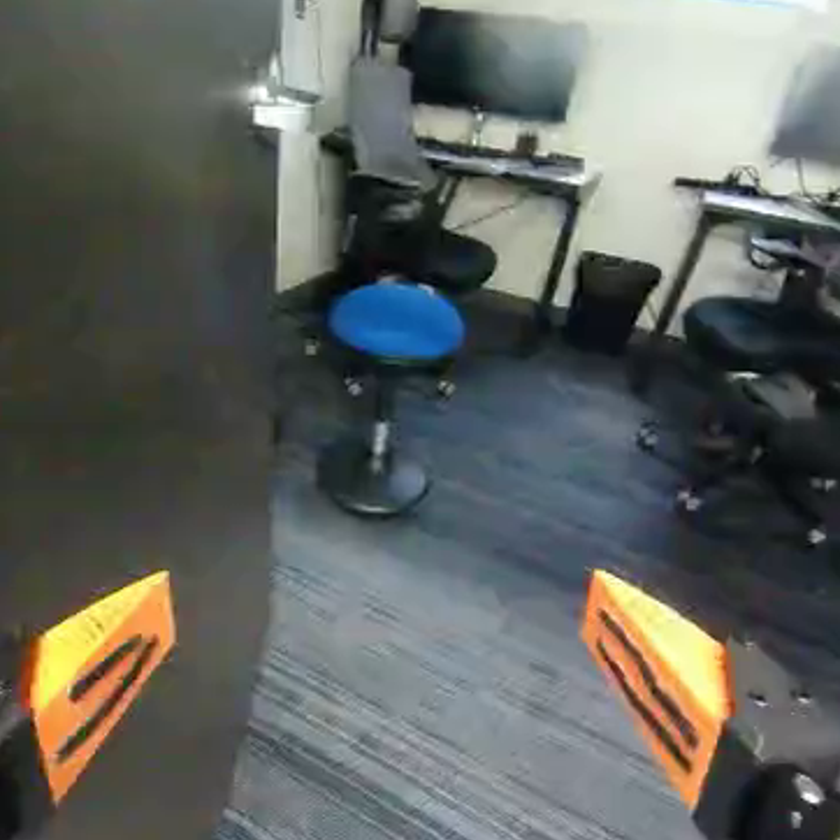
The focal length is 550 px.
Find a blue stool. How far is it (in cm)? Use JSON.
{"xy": [400, 332], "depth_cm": 127.5}
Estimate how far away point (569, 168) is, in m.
2.411
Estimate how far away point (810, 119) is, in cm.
202.6
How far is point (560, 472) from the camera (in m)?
1.819
